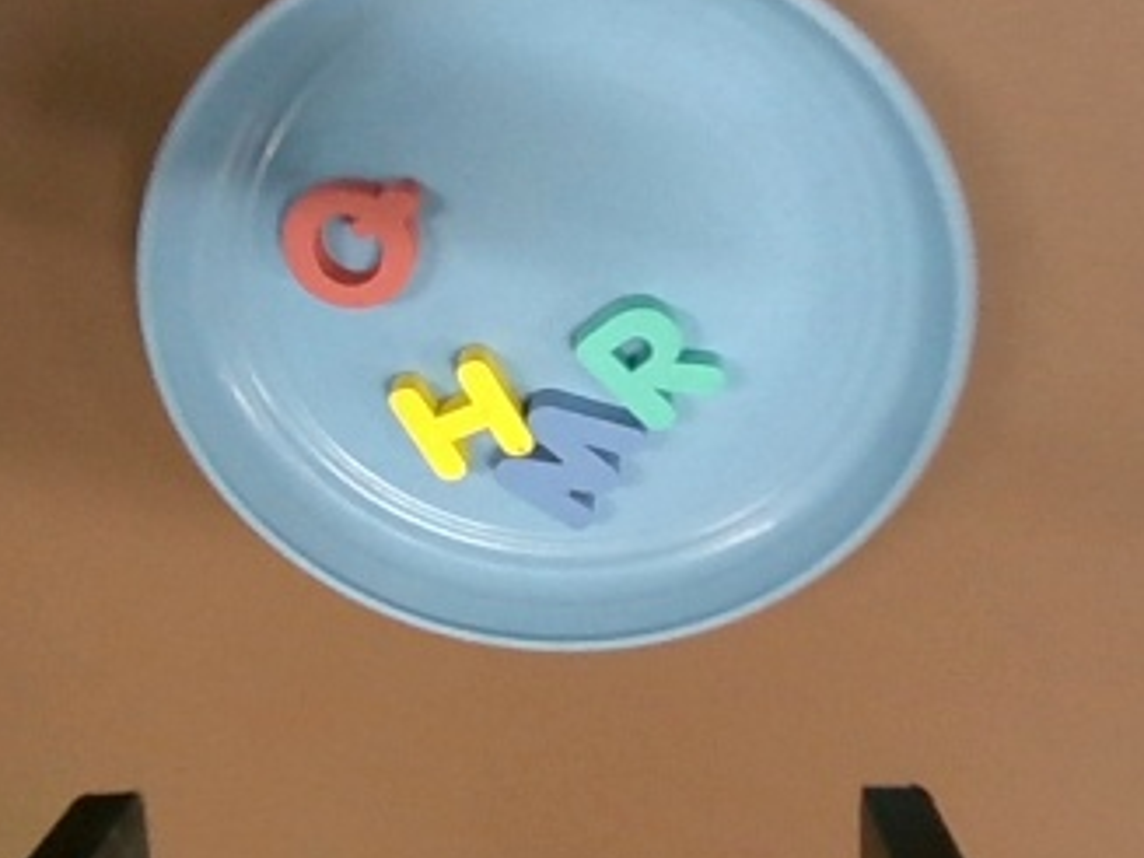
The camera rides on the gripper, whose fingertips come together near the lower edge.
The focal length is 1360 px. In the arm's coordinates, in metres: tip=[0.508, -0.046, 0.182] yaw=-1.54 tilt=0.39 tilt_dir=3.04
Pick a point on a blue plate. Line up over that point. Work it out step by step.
Blue plate: at (624, 110)
Where the gripper would land: (580, 201)
Gap right in the image ≈ 0.011 m
Gap up in the image ≈ 0.024 m
Image right, in the arm's axes = (cos(yaw), sin(yaw)) = (cos(-1.54), sin(-1.54)) = (0.031, -1.000)
Image up, in the arm's axes = (-sin(yaw), cos(yaw)) = (1.000, 0.031)
Move = gap right · image right + gap up · image up = 0.011 · (0.031, -1.000) + 0.024 · (1.000, 0.031) = (0.024, -0.010) m
Goal = tip + move = (0.508, -0.046) + (0.024, -0.010) = (0.532, -0.056) m
Distance to move = √(0.024² + (-0.010)²) = 0.026 m
Lined up before moving (within 0.02 m)? 0.026 ≥ 0.02, so no
